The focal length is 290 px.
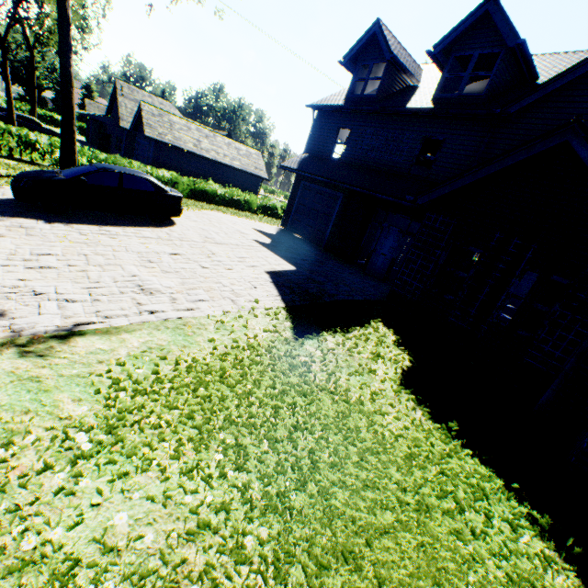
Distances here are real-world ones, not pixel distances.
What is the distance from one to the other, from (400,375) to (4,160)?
67.3ft

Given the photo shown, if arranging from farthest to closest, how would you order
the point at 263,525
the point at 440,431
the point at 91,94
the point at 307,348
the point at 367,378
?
the point at 91,94 → the point at 307,348 → the point at 367,378 → the point at 440,431 → the point at 263,525

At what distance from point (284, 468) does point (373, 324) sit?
4.63 metres

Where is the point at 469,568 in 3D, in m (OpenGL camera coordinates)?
(1.81, -2.81, -3.02)

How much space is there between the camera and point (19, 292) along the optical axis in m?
5.13

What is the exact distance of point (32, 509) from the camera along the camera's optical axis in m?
2.48

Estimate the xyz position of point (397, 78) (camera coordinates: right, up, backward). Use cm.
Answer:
(497, 1037, -1415)

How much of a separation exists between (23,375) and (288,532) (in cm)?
359

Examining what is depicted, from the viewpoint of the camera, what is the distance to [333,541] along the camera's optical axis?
2.88 meters

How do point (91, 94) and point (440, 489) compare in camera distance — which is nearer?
point (440, 489)

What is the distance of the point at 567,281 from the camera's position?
680cm

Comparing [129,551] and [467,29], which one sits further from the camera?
[467,29]

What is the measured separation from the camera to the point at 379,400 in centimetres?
525

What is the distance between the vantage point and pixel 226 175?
2712 cm

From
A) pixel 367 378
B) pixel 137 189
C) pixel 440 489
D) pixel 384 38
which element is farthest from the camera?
pixel 384 38

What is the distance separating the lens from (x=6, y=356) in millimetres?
3859

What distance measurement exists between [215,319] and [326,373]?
8.11 ft

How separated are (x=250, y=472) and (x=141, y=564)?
3.97 feet

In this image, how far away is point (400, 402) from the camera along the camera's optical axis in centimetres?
526

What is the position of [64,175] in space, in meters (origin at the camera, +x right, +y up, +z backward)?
(-7.17, 3.69, -9.20)

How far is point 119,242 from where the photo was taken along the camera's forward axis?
8.38 metres

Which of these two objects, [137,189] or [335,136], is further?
[335,136]

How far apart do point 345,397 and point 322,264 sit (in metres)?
7.88
